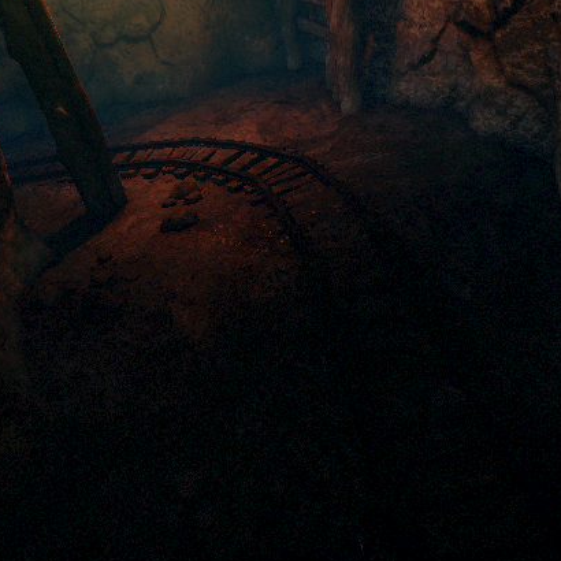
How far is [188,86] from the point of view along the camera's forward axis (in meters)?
9.26

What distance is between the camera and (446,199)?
4.75m

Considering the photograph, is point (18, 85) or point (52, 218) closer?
point (52, 218)

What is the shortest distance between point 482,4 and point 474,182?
1.78 metres

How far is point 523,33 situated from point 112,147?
19.7 feet

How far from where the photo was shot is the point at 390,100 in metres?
7.06

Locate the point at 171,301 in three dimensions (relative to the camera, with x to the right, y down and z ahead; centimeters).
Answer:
(-104, 19, 407)

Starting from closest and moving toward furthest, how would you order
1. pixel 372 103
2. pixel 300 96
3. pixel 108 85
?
pixel 372 103 < pixel 300 96 < pixel 108 85

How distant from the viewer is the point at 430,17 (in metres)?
5.82

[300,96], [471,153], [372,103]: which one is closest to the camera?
[471,153]

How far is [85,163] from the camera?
17.0 feet

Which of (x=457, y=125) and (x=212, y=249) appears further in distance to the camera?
(x=457, y=125)

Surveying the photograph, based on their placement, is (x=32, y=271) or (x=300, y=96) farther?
(x=300, y=96)

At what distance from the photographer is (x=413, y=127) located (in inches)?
247

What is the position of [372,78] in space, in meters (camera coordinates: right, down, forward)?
(1.48, -3.33, 7.17)

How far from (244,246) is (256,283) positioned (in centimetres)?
64

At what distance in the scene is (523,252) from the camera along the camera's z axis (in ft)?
13.0

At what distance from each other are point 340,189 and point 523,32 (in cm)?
227

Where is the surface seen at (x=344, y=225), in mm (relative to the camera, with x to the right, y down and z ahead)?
(628, -584, 4516)

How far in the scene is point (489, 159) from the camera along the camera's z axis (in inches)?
206

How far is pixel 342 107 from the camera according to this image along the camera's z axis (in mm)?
7089

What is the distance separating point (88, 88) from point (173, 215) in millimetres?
6686

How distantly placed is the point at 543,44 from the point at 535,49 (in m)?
0.10
